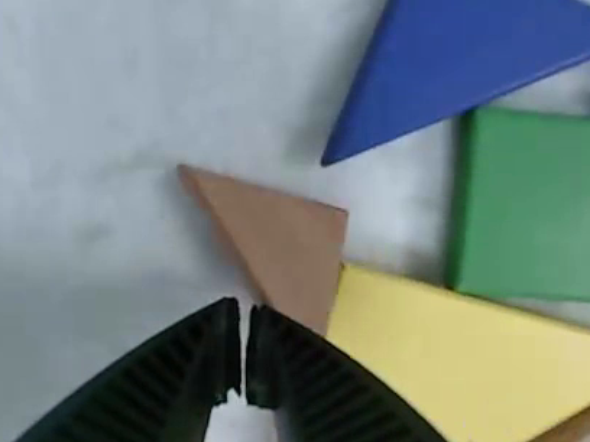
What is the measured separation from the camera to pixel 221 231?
0.144 meters

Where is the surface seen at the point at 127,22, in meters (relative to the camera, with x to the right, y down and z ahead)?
(-0.037, -0.044, 0.143)

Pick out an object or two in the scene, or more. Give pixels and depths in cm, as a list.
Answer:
- yellow triangle (475, 357): 14.7 cm
- small brown triangle (279, 241): 14.2 cm

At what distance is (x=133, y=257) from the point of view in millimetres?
149

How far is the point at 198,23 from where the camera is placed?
14.4 centimetres

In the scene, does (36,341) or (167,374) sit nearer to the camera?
(167,374)

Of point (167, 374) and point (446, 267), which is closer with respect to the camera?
point (167, 374)

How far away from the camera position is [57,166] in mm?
146

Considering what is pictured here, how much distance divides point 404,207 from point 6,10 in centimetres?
9.8

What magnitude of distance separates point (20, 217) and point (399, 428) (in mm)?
98

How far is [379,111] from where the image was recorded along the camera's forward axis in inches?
5.43

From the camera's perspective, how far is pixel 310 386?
10.2cm

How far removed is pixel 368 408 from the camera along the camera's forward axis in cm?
9.8

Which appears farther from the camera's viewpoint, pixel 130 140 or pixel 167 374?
pixel 130 140

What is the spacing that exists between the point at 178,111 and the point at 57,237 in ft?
0.131

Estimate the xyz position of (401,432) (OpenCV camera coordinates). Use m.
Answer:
(0.015, 0.030, 0.093)

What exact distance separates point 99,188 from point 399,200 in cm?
6.9

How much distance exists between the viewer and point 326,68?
0.146m
